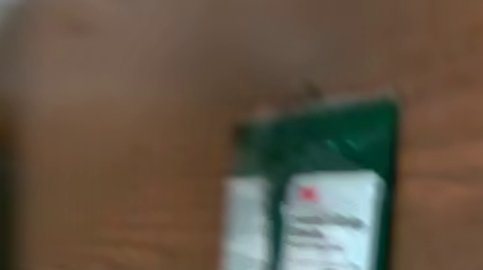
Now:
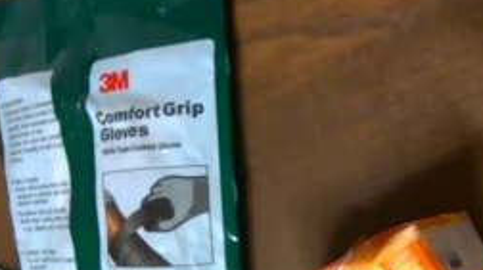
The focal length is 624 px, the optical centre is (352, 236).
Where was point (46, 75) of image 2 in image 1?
[263, 181]
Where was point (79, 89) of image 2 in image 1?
[281, 195]
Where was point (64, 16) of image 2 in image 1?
[283, 142]
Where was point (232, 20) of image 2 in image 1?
[395, 162]
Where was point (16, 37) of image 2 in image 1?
[249, 151]
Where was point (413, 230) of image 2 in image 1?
out of view
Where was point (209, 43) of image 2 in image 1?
[375, 176]
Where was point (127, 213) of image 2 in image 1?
out of view
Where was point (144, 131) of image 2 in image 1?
[319, 234]
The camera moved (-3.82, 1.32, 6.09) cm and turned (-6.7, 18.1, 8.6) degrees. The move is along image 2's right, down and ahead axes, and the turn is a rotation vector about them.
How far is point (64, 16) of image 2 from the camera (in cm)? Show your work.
Same point in image 1: (283, 142)
Lens distortion: small
Corrected for the turn = (283, 142) rotated by (6.7, -18.1, -8.6) degrees = (43, 81)
Disparity in y = 81 − 16 = 65 px
Pixels from centre = 81 − 236 = -155 px
Depth = (focal length × move down − pixels from centre × move ahead) / disparity = (624 × 1.32 − (-155) × 6.09) / 65 = (823.68 − (-943.95)) / 65 = 1767.63 / 65 = 27.2 cm
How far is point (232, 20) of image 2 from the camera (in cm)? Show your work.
Same point in image 1: (395, 162)
Lens distortion: small
Corrected for the turn = (395, 162) rotated by (6.7, -18.1, -8.6) degrees = (176, 92)
Disparity in y = 92 − 20 = 72 px
Pixels from centre = 92 − 236 = -144 px
Depth = (focal length × move down − pixels from centre × move ahead) / disparity = (624 × 1.32 − (-144) × 6.09) / 72 = (823.68 − (-876.96)) / 72 = 1700.64 / 72 = 23.6 cm
